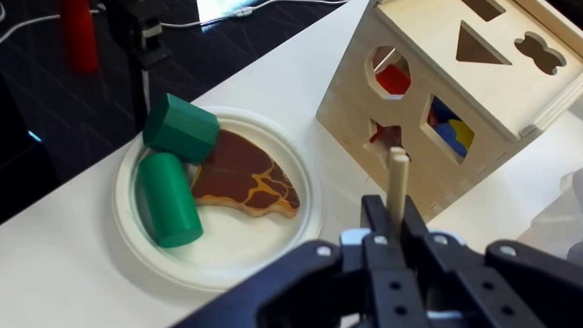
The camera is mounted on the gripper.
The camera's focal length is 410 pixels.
Let me know the depth of the white plate @ x=235, y=257. (in inches) -> approx. 11.6in
Estimate the camera's range to the spot at x=94, y=67. (in inches) -> approx. 14.8in
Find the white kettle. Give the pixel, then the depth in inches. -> no white kettle visible
